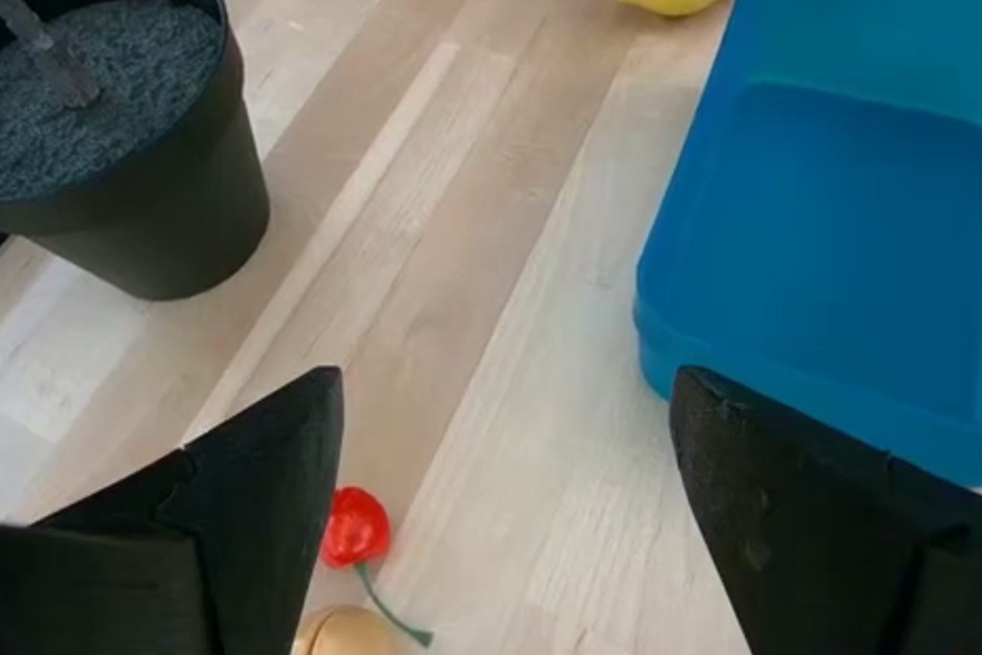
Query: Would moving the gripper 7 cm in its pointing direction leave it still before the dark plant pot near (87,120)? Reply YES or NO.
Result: YES
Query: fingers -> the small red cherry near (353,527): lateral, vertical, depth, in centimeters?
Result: left: 3.6 cm; down: 9.3 cm; forward: 8.2 cm
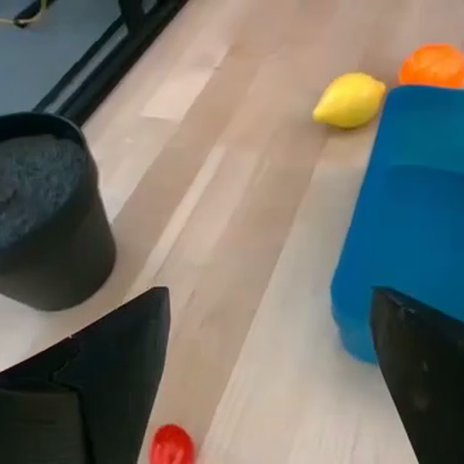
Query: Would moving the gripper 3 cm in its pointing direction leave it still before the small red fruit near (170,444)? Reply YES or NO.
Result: YES
